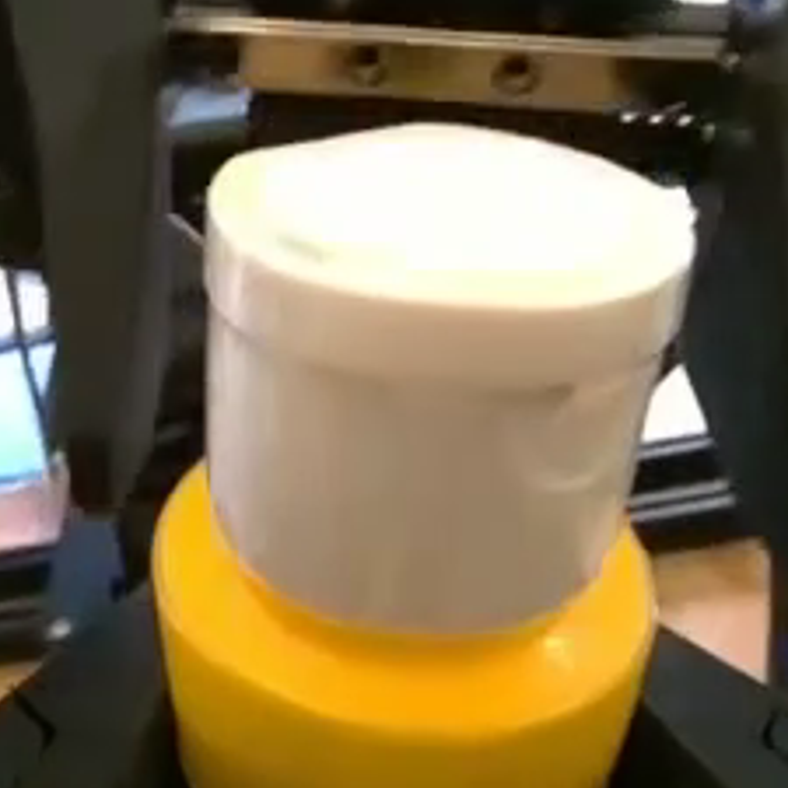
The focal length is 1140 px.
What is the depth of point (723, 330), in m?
0.12
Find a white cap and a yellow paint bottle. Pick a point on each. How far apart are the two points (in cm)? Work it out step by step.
White cap: at (453, 253), depth ≈ 5.7 cm
Yellow paint bottle: at (397, 555), depth ≈ 6.3 cm
Difference in the image plane ≈ 1.6 cm
Depth difference = 6.3 - 5.7 = 0.6 cm
Straight-line distance = sqrt(difference in the image plane^2 + depth difference^2) = sqrt(1.6^2 + 0.6^2) = 1.7 cm
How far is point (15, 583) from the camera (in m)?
0.56
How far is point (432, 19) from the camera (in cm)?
15.3
